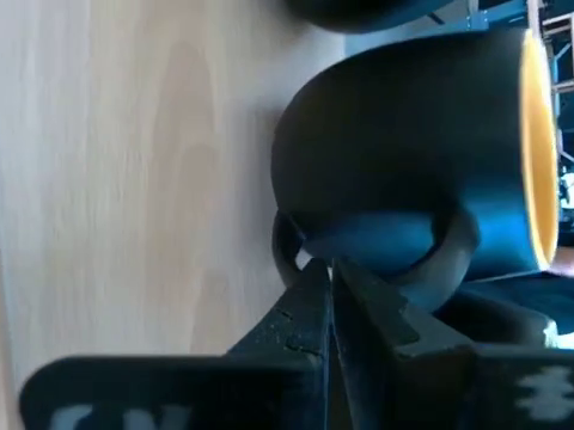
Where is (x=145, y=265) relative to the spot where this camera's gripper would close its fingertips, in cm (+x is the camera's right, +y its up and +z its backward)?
(-6.0, 0.0, -2.9)

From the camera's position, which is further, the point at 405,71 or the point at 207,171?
the point at 207,171

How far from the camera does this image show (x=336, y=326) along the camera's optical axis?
0.286 ft

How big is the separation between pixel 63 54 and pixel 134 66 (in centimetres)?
2.4

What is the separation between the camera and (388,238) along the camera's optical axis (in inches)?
5.40

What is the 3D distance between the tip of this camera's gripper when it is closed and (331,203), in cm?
4.2

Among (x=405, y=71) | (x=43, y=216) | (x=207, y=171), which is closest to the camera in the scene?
(x=43, y=216)

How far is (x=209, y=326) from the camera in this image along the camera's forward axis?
6.32 inches

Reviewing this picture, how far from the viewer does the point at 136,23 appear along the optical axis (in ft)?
0.464

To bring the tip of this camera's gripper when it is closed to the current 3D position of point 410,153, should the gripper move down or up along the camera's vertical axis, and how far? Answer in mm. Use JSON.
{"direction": "up", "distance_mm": 39}

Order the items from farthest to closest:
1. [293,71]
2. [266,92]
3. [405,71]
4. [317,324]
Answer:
[293,71] > [266,92] > [405,71] > [317,324]

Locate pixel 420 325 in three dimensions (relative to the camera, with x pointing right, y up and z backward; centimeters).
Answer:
(2.3, -1.9, -6.9)

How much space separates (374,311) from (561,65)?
288.9 cm

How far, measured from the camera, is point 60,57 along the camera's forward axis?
120mm

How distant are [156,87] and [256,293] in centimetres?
9.9

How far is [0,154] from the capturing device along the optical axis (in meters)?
0.107

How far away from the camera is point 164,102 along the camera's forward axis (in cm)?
14.8

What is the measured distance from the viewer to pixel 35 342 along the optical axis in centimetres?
10.9

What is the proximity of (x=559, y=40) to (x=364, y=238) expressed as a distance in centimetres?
282.1

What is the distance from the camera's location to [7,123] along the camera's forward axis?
0.109 meters

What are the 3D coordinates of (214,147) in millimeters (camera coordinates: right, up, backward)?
(-31, 29, -165)

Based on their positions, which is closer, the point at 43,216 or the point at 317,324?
the point at 317,324

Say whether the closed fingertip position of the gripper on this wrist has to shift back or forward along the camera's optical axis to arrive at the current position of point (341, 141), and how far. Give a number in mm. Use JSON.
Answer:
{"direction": "forward", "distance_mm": 32}

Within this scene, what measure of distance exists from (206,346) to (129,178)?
0.074 m

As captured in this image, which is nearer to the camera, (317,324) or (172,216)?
(317,324)

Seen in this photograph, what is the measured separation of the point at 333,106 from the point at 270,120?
0.173 feet

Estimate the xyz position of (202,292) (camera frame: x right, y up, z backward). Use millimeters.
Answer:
(-34, -31, -158)
